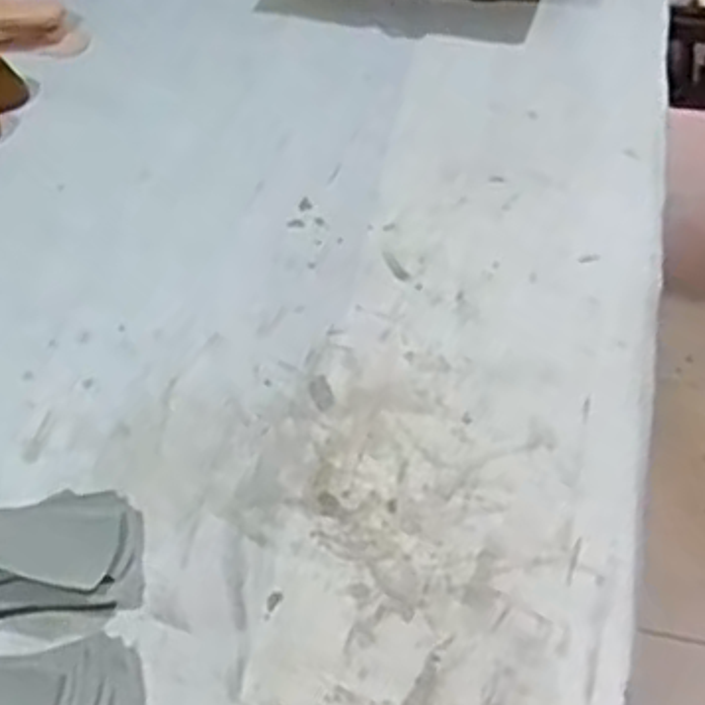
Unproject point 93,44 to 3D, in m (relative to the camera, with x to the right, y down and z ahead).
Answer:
(-0.244, -0.290, 1.051)

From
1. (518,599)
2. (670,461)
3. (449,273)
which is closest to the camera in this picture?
(518,599)

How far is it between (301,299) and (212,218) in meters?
0.11

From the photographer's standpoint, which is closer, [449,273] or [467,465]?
[467,465]

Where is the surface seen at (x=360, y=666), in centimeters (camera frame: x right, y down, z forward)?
(0.4, 18.0, 66.0)

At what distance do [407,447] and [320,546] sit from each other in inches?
3.58

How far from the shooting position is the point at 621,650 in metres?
0.66

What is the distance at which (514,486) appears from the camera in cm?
72.7

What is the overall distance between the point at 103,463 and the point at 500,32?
0.55 m

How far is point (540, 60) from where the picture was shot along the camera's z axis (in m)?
1.00

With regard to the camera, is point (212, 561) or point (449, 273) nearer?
point (212, 561)

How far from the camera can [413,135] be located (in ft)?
3.12

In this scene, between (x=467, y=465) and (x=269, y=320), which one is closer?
(x=467, y=465)

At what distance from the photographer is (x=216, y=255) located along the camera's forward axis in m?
0.87

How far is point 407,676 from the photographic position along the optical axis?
655mm

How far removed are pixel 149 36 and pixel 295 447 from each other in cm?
49.7

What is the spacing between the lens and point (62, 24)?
1.07 m

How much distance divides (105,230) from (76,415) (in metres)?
0.18

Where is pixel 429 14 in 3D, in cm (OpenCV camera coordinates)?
(7.2, -31.4, 104.1)

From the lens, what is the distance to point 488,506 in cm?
72.0

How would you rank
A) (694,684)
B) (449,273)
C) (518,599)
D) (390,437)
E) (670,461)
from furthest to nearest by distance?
1. (670,461)
2. (694,684)
3. (449,273)
4. (390,437)
5. (518,599)

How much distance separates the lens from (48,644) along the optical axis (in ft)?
2.25

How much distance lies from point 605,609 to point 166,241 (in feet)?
1.42
